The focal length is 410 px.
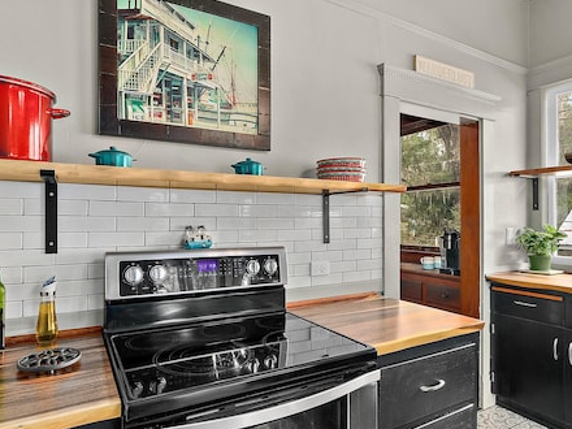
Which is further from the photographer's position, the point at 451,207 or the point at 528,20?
the point at 451,207

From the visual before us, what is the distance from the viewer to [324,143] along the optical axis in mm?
2164

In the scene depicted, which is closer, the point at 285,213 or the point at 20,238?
the point at 20,238

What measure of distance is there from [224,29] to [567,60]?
265cm

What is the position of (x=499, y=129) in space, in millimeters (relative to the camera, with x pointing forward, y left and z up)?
(3097, -1587, 631)

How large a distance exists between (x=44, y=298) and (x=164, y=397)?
0.66 metres

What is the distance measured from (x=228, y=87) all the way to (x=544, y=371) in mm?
2554

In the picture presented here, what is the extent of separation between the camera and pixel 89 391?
3.28 feet

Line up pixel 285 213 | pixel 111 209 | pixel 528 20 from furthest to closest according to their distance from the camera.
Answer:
pixel 528 20 → pixel 285 213 → pixel 111 209

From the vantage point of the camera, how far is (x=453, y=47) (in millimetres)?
2767

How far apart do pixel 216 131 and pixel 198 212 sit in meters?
0.37

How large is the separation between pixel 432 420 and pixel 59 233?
61.8 inches

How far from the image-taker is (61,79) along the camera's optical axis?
60.0 inches

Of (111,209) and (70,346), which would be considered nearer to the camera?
(70,346)

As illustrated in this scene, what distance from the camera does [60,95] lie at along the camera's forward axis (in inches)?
59.7

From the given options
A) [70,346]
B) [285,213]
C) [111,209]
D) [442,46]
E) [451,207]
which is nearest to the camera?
[70,346]

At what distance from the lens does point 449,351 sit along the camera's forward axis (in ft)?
5.36

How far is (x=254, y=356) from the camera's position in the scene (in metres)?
1.27

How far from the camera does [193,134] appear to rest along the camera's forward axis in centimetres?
176

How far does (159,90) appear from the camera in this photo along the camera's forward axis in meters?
1.69

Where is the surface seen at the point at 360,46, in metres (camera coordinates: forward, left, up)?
(2.31, -0.41, 0.94)

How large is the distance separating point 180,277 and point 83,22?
1.04 m

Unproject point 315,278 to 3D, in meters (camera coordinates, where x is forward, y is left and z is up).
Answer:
(2.10, -0.15, -0.33)
